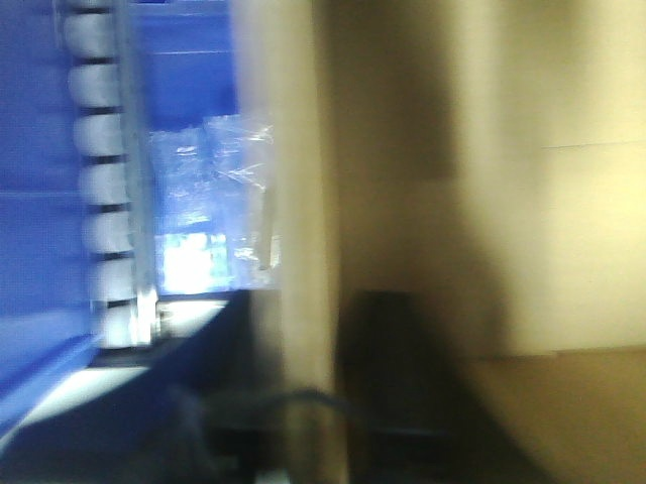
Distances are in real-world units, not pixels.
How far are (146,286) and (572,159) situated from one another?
299 millimetres

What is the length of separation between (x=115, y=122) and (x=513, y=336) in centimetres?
30.2

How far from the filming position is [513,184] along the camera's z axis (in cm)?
26.7

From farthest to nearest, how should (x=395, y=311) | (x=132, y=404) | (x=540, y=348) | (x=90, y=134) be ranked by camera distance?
(x=90, y=134) → (x=540, y=348) → (x=395, y=311) → (x=132, y=404)

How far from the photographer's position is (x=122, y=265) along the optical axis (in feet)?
1.243

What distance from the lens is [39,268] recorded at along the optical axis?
12.85 inches

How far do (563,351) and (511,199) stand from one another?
0.276ft

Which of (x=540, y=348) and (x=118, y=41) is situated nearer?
(x=540, y=348)

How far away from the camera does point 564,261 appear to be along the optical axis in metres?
0.269

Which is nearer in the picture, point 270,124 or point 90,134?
point 270,124

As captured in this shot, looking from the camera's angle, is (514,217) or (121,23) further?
(121,23)

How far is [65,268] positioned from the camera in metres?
0.348

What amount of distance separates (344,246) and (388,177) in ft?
0.140

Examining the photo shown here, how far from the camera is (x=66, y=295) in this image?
34.8 centimetres

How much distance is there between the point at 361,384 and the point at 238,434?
2.6cm

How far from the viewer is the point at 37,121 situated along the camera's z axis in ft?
1.101

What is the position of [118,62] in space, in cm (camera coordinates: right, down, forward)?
(-14.3, -11.8, 37.5)

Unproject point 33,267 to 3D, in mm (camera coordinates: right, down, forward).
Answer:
(-177, 30, 321)

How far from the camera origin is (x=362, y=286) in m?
0.236

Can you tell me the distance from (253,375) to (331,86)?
0.175 metres

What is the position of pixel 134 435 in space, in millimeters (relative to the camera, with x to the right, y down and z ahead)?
(-23, 28, 64)

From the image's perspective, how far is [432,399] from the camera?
0.258 feet

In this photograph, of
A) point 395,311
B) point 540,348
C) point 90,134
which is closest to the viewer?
point 395,311
